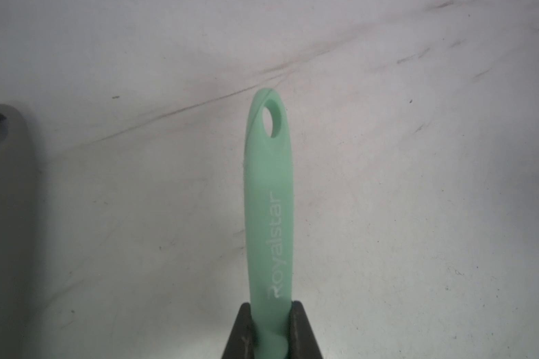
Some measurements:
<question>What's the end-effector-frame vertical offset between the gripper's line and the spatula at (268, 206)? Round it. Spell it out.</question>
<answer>Up by five centimetres.</answer>
